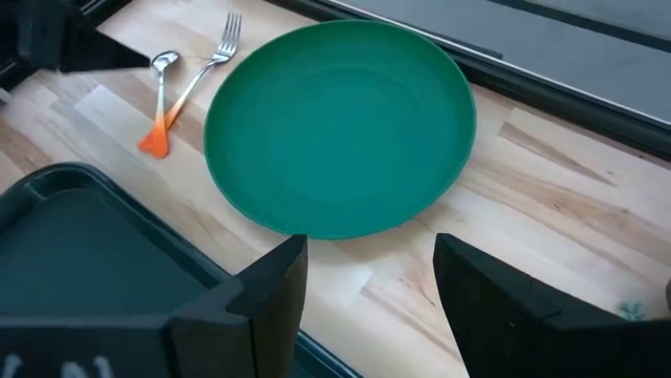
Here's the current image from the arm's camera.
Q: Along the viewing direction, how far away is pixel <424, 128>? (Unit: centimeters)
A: 33.9 cm
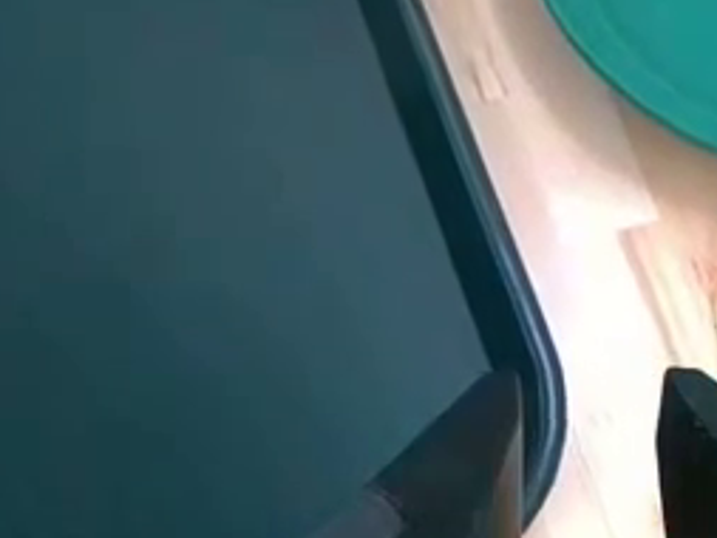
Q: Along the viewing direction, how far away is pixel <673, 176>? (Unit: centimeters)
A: 38.6 cm
